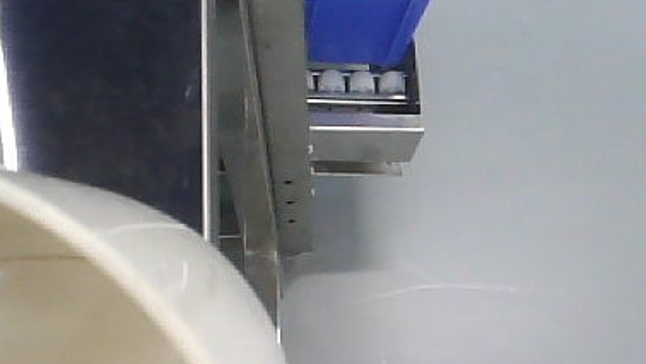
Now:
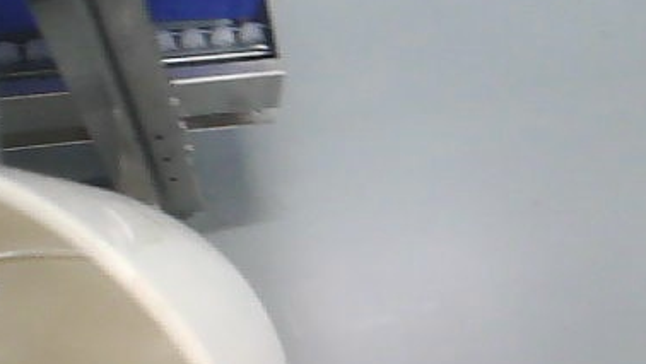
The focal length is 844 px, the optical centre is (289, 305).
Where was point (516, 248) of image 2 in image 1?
[640, 346]
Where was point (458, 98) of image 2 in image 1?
[600, 171]
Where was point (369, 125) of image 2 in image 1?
[499, 187]
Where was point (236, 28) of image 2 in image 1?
[378, 75]
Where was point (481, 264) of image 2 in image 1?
[598, 356]
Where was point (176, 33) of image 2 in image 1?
[318, 73]
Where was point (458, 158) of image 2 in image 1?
[590, 236]
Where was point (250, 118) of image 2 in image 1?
[378, 169]
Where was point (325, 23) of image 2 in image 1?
[468, 70]
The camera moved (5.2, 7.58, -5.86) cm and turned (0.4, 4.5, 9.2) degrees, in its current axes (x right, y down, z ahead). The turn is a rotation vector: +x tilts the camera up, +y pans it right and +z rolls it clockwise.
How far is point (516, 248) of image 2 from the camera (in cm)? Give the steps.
In image 1: (640, 346)
Lens distortion: small
Without the rotation = (640, 346) rotated by (-0.4, -4.5, -9.2) degrees = (567, 301)
Disparity in y = 301 - 248 = 53 px
Pixels from centre = 301 - 305 = -4 px
Depth = (focal length · move down - pixels from centre · move ahead) / disparity = (844 · 7.58 - (-4) · (-5.86)) / 53 = (6397.52 - 23.44) / 53 = 6374.08 / 53 = 120.3 cm
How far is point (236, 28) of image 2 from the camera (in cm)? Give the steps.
In image 1: (378, 75)
Lens distortion: small
Without the rotation = (378, 75) rotated by (-0.4, -4.5, -9.2) degrees = (274, 76)
Disparity in y = 76 - 28 = 48 px
Pixels from centre = 76 - 305 = -229 px
Depth = (focal length · move down - pixels from centre · move ahead) / disparity = (844 · 7.58 - (-229) · (-5.86)) / 48 = (6397.52 - 1341.94) / 48 = 5055.58 / 48 = 105.3 cm
